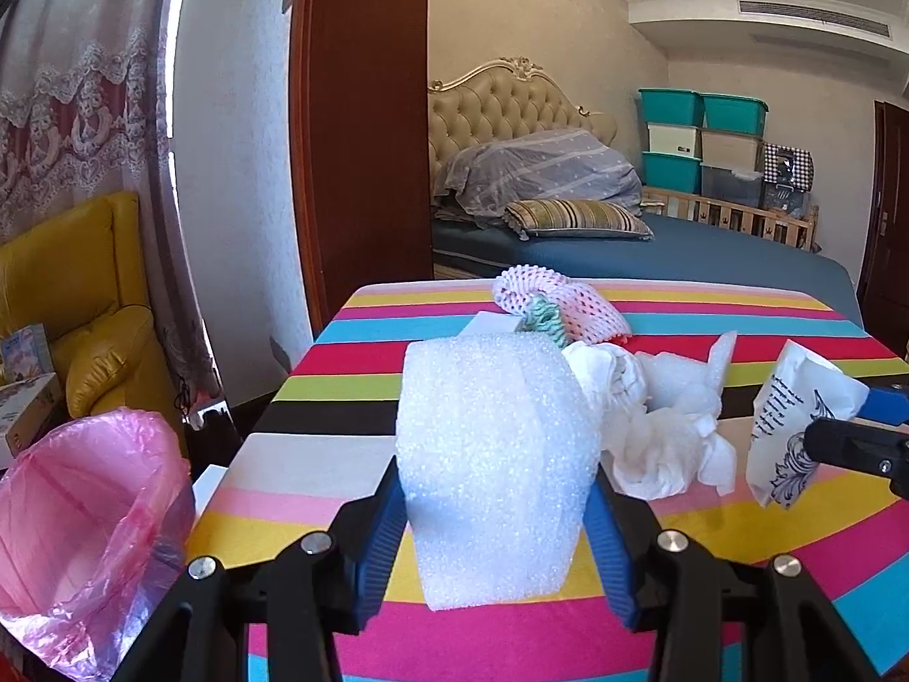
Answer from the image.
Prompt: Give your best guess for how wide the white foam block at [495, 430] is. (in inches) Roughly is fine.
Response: 2 inches

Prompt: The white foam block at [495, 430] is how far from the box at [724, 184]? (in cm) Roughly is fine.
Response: 362 centimeters

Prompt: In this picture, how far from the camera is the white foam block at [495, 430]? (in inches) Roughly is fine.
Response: 4 inches

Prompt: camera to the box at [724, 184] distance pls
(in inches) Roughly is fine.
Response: 109 inches

